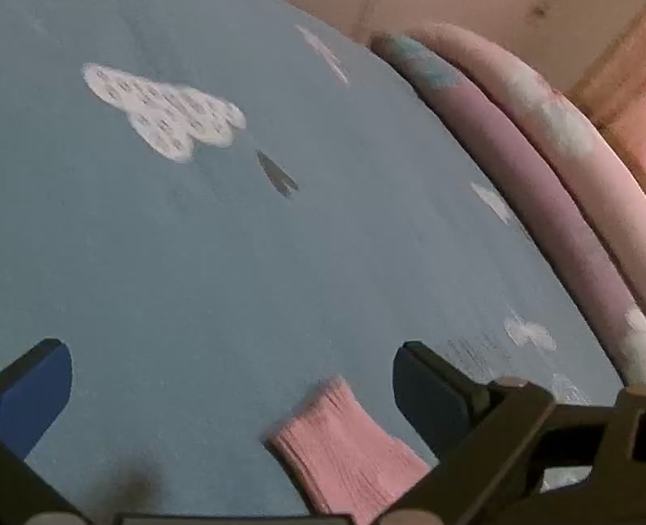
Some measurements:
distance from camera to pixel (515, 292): 643 mm.
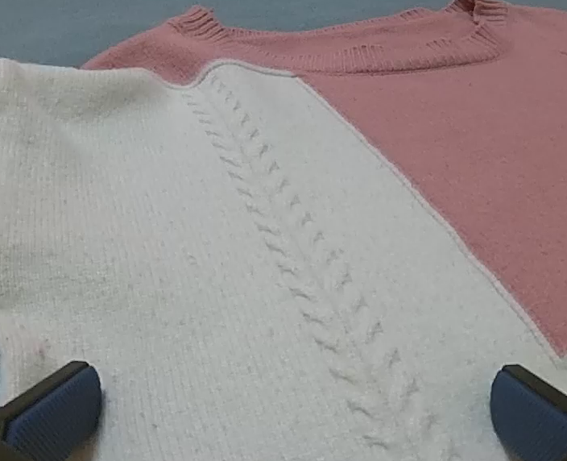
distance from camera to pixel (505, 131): 252 mm.
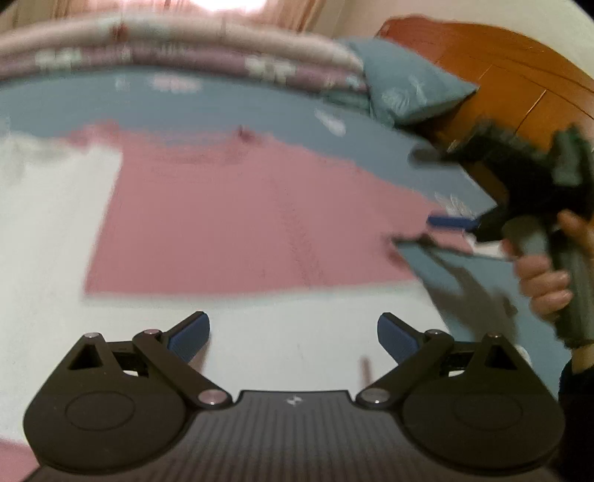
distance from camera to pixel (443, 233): 352 mm.
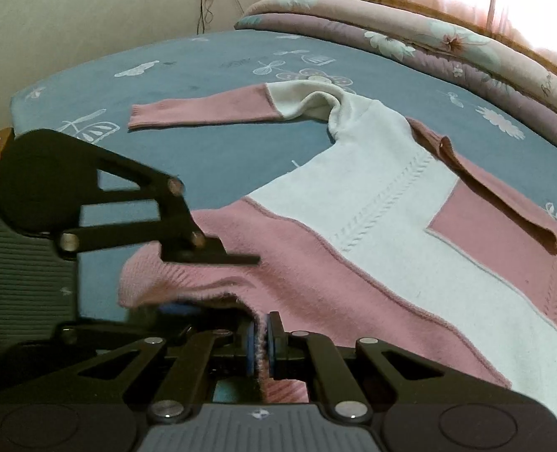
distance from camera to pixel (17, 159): 88 mm.
